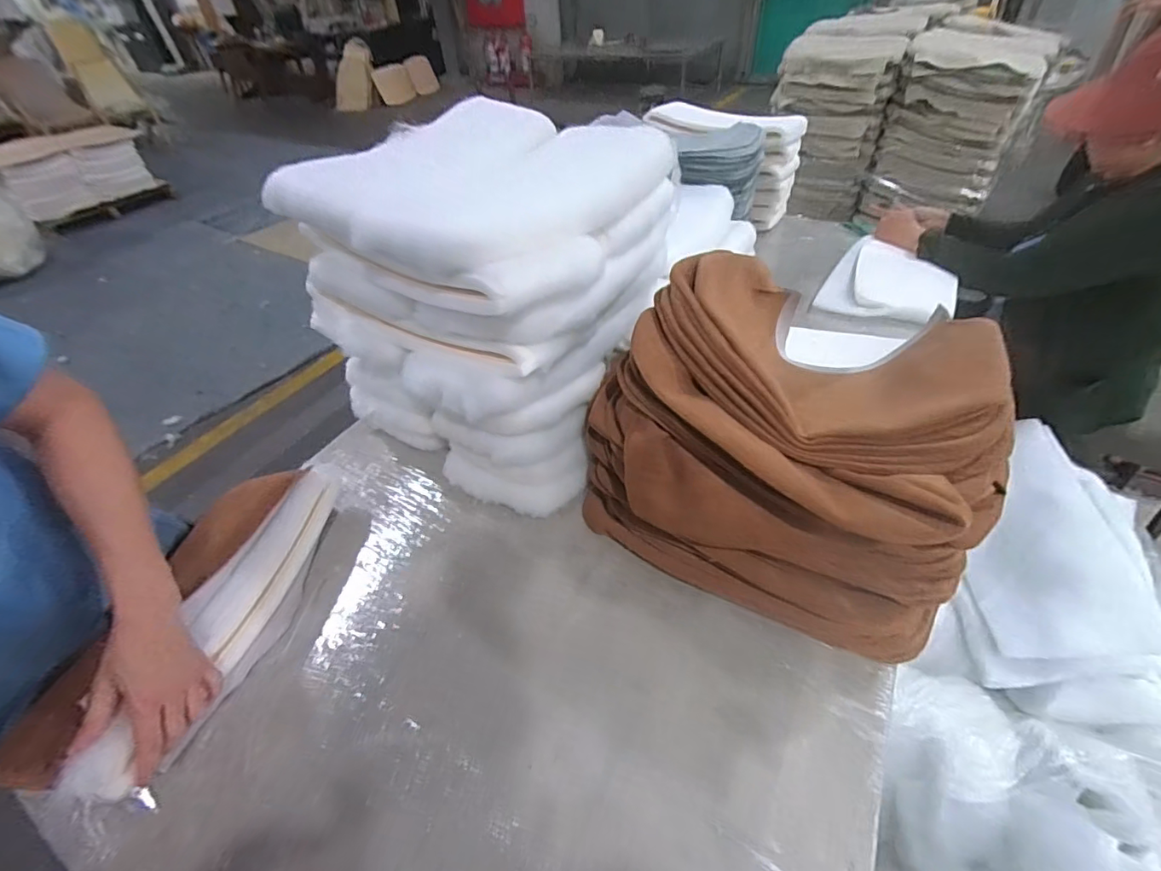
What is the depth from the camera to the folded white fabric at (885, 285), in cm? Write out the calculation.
Edges: (823, 281), (957, 300)
Real size parallel to the image plane ~ 33.0 cm
Size in pixels = sqrt((957 - 823)**2 + (300 - 281)**2) = 135 px
Focal length ~ 520 px
Distance from the camera = focal length * real size / size in pixels = 520 * 33.0 / 135 = 127.1 cm
